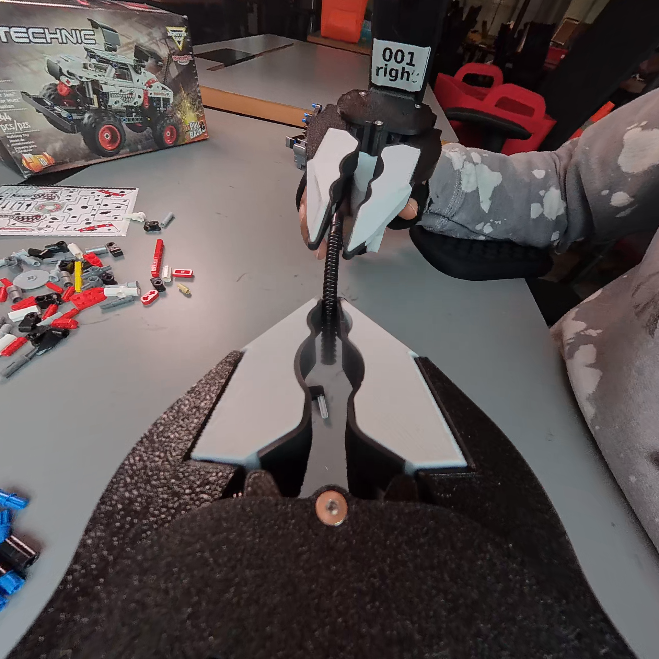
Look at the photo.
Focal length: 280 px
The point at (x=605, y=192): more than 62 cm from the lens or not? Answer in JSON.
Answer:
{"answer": false}
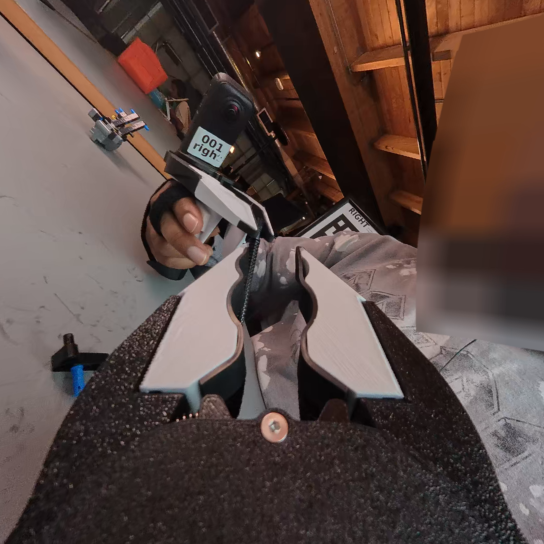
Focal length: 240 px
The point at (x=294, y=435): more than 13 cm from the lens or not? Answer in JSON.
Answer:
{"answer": false}
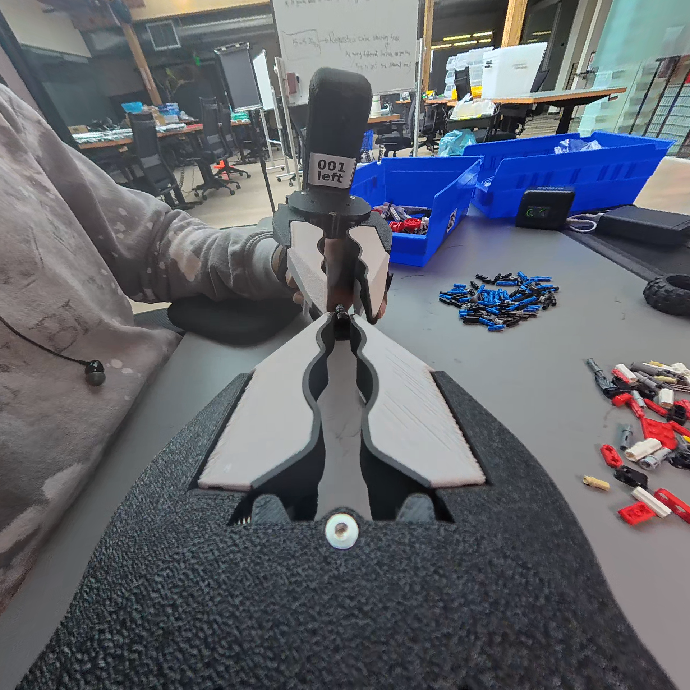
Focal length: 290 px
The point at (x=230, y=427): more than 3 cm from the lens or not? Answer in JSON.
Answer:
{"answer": true}
